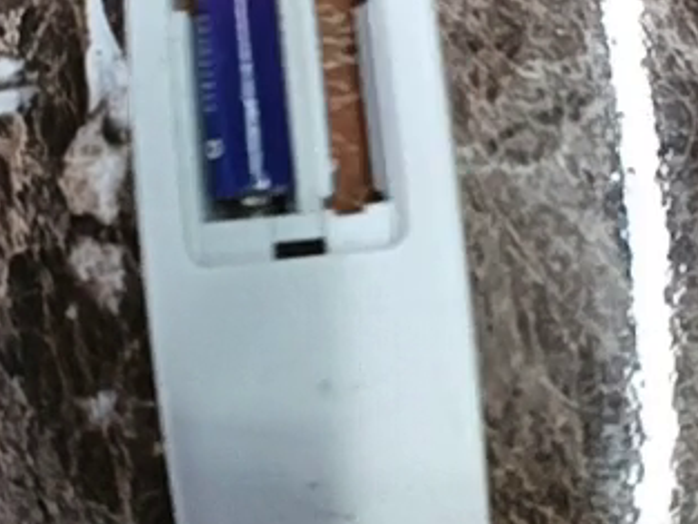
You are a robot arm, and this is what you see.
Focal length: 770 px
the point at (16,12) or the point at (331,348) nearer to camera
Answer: The point at (331,348).
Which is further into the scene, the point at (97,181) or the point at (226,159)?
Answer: The point at (97,181).
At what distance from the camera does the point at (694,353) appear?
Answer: Around 3.8 inches.
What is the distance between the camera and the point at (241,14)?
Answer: Around 3.3 inches.
